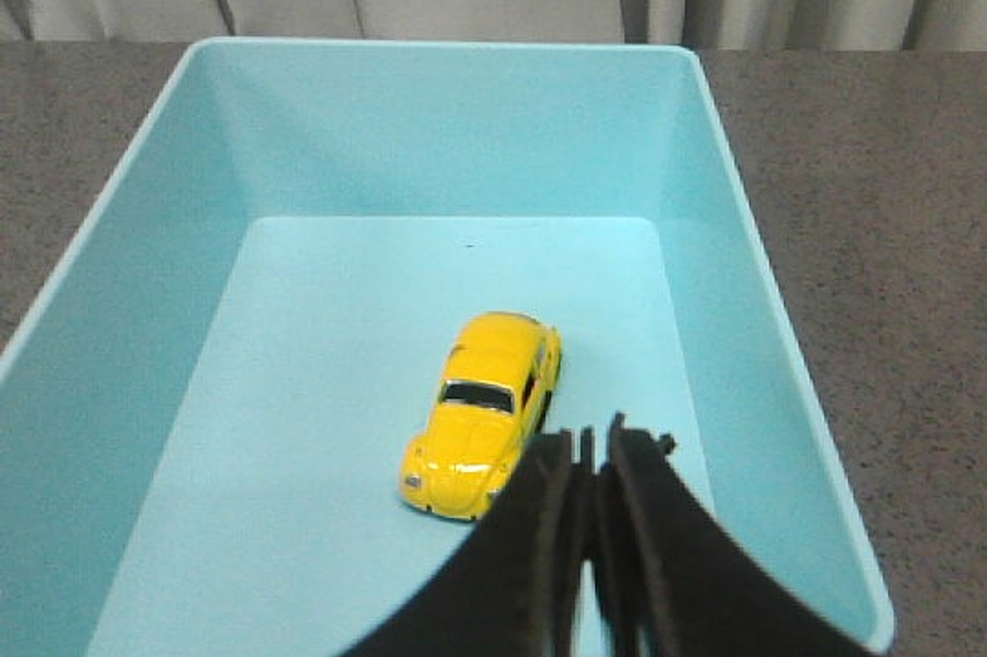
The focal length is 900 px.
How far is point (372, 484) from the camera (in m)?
0.354
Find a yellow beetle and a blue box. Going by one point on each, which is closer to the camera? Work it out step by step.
Yellow beetle: pixel (502, 366), depth ≈ 35.1 cm
Blue box: pixel (222, 363), depth ≈ 40.0 cm
Compare the depths: 35.1 < 40.0
Closer: yellow beetle
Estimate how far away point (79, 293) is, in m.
0.301
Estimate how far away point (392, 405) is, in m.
0.386
